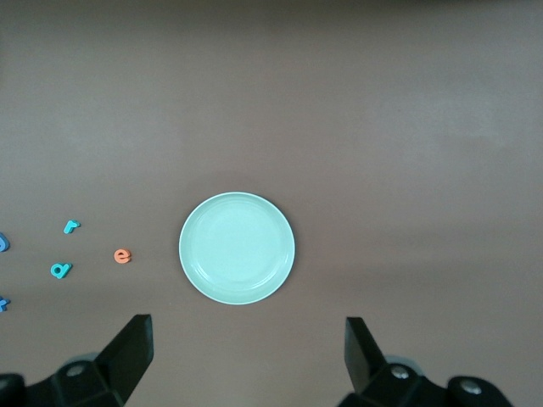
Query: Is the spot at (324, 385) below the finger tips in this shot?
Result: Yes.
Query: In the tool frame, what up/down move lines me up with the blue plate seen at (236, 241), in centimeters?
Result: Shift 5.3cm down.
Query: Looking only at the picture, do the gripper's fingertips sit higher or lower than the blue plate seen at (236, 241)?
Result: The gripper's fingertips are lower in the picture.
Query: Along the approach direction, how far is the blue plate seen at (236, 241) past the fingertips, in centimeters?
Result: About 41.7cm, forward only.
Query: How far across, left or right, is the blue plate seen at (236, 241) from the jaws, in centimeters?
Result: It comes to 5.1cm to the left.
